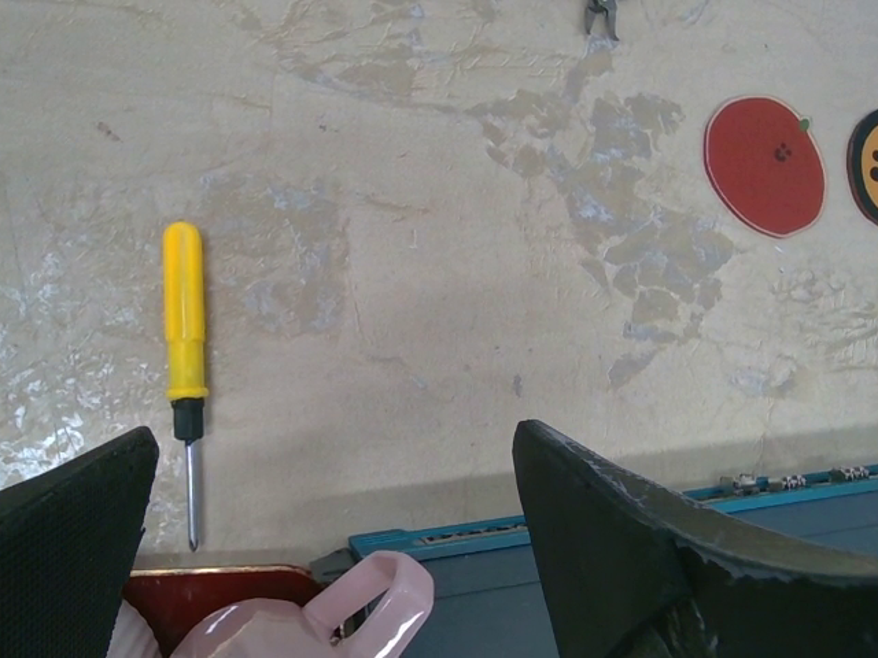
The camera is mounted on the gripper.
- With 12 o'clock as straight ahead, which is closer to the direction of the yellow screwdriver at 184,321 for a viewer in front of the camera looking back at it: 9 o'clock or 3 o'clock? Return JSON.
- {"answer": "3 o'clock"}
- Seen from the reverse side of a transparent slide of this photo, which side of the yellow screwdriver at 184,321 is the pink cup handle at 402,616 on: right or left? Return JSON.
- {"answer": "left"}
